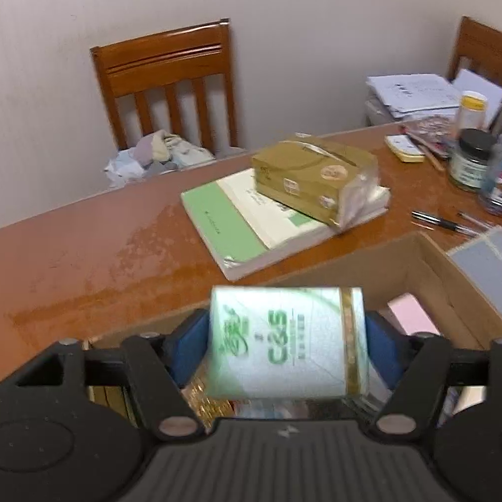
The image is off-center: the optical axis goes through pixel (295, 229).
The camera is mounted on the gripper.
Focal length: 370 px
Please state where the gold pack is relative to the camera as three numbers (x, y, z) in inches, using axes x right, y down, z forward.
[1.3, -2.2, 16.1]

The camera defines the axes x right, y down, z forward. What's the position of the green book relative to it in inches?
[-1.7, -0.3, 17.6]

